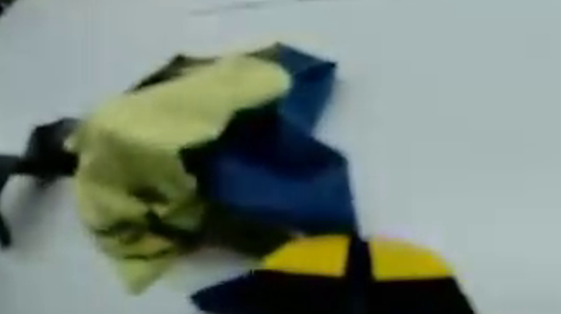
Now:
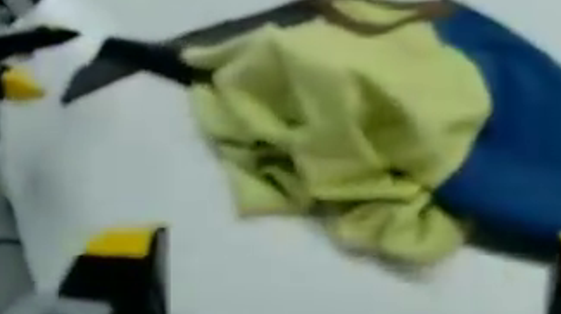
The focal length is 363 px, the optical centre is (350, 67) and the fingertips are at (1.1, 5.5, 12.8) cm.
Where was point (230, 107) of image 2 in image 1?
[99, 196]
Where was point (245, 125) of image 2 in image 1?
[109, 209]
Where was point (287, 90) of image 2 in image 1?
[126, 170]
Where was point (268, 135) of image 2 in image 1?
[127, 214]
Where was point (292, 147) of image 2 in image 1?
[148, 218]
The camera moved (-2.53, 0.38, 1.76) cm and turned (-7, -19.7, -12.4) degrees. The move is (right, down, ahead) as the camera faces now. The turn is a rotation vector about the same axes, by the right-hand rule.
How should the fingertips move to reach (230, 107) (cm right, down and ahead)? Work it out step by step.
Match in image 1: (99, 196)
Lens distortion: too large to triangulate
Estimated depth ≈ 21.2 cm
Right of the camera ≈ -7.3 cm
Down from the camera ≈ 2.5 cm
From the fingertips = (right, down, depth) - fingertips = (-7.3, 2.5, 21.2) - (1.1, 5.5, 12.8) = (-8.4, -3.0, 8.4) cm
Between the fingers? no
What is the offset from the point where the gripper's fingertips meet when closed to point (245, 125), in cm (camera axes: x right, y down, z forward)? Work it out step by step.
Match in image 1: (109, 209)
Lens distortion: too large to triangulate
Estimated depth ≈ 20.7 cm
Right of the camera ≈ -6.2 cm
Down from the camera ≈ 3.4 cm
From the fingertips = (right, down, depth) - fingertips = (-6.2, 3.4, 20.7) - (1.1, 5.5, 12.8) = (-7.3, -2.1, 7.9) cm
Between the fingers? no
